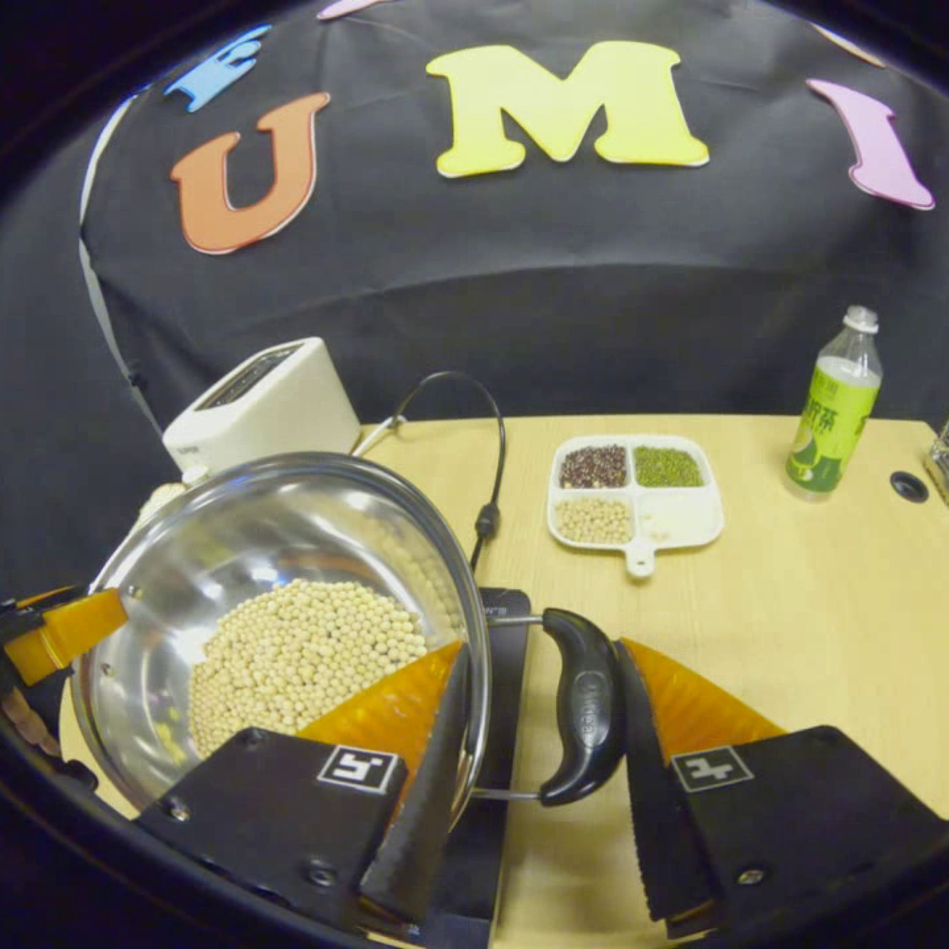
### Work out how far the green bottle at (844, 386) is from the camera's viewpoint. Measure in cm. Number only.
27.5

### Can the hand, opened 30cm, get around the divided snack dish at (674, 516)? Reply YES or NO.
YES

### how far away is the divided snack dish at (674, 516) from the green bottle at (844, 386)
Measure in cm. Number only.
20.0

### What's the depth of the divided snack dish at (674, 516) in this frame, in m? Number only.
0.356

